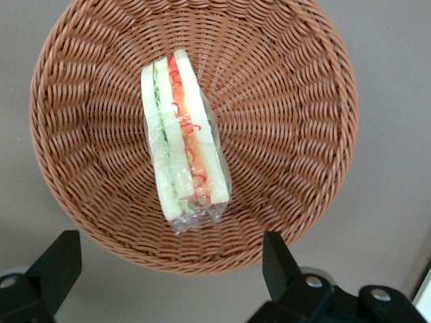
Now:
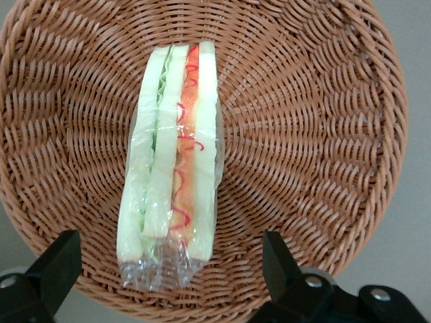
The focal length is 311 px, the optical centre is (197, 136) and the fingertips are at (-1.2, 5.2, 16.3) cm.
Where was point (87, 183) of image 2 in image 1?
[128, 188]
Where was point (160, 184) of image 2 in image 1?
[177, 160]
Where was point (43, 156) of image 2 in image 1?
[89, 178]
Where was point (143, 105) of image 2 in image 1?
[148, 113]
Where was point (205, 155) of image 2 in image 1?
[203, 132]
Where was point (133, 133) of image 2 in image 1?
[148, 135]
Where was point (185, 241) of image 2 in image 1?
[208, 193]
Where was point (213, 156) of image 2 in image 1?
[209, 131]
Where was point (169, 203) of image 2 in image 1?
[188, 171]
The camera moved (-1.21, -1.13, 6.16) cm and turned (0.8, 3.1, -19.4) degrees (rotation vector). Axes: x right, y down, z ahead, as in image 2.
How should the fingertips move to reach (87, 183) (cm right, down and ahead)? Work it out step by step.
Match in image 1: (128, 188)
Lens distortion: small
Without the rotation = (128, 188) rotated by (-0.8, -3.1, 19.4) degrees = (96, 164)
Shift in y = 164 - 183 = -19 px
Pixels from centre = 164 - 136 = 28 px
Depth = (focal length · move down - pixels from centre · move ahead) / shift = (311 · (-1.13) - 28 · 6.16) / (-19) = (-351.43 - 172.48) / (-19) = -523.91 / (-19) = 27.6 cm
Right of the camera = (x - centre x) · depth / focal length = (87 - 197) · 27.6 / 311 = -9.8 cm
Down from the camera = (y - centre y) · depth / focal length = (183 - 136) · 27.6 / 311 = 4.2 cm
Offset = (right, down, depth) - fingertips = (-9.8, 4.2, 27.6) - (-1.2, 5.2, 16.3) = (-8.6, -1.0, 11.3) cm
Between the fingers? no
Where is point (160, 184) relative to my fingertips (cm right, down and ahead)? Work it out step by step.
Match in image 1: (177, 160)
Lens distortion: small
Without the rotation = (177, 160) rotated by (-0.8, -3.1, 19.4) degrees = (153, 154)
Shift in y = 154 - 184 = -30 px
Pixels from centre = 154 - 136 = 18 px
Depth = (focal length · move down - pixels from centre · move ahead) / shift = (311 · (-1.13) - 18 · 6.16) / (-30) = (-351.43 - 110.88) / (-30) = -462.31 / (-30) = 15.4 cm
Right of the camera = (x - centre x) · depth / focal length = (160 - 197) · 15.4 / 311 = -1.8 cm
Down from the camera = (y - centre y) · depth / focal length = (184 - 136) · 15.4 / 311 = 2.4 cm
Offset = (right, down, depth) - fingertips = (-1.8, 2.4, 15.4) - (-1.2, 5.2, 16.3) = (-0.6, -2.8, -0.9) cm
Between the fingers? no
